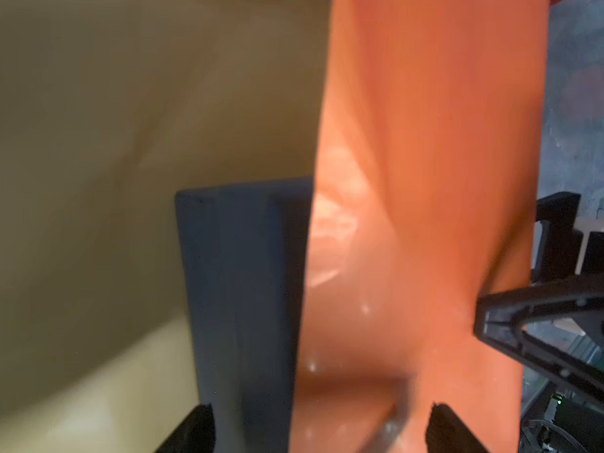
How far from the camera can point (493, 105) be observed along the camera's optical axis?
96 millimetres

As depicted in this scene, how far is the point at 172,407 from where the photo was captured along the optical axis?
0.131m

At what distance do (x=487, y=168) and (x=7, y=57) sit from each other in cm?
14.2

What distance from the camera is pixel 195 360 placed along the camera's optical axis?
0.133 meters

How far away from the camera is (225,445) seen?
0.362ft

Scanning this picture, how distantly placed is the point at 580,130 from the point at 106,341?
20.51 inches

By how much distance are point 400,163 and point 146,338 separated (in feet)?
0.354

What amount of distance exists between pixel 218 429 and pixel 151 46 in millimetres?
125

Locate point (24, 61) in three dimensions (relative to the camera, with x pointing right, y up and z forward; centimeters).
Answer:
(-7.7, 4.3, 9.8)

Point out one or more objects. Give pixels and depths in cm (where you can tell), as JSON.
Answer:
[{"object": "paper", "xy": [422, 170], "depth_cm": 7.5}, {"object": "gift box", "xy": [240, 296]}]

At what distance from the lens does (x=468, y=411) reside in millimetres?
120

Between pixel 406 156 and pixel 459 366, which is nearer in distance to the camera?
pixel 406 156

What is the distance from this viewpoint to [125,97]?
112mm

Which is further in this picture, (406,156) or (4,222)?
(4,222)

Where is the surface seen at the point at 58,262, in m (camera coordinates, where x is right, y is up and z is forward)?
(-0.075, -0.011, 0.107)

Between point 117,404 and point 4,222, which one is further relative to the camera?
point 117,404

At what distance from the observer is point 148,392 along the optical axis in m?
0.125

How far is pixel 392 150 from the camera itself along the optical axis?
0.068 m
